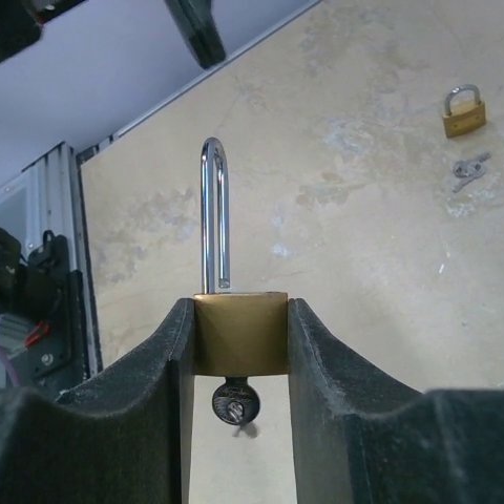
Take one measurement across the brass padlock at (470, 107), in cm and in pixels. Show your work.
True size ≈ 3.5 cm
Edge pixels: (445, 114), (484, 104)
Size in the image = √((484 - 445)² + (114 - 104)²) = 40 px
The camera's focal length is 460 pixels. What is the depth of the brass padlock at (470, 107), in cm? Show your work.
Depth = focal length × true size / size in the image = 460 × 3.5 / 40 = 40.2 cm
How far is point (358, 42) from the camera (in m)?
0.56
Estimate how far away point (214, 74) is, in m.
0.67
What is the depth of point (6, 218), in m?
0.75
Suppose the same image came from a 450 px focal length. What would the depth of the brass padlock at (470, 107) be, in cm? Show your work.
Depth = focal length × true size / size in the image = 450 × 3.5 / 40 = 39.4 cm
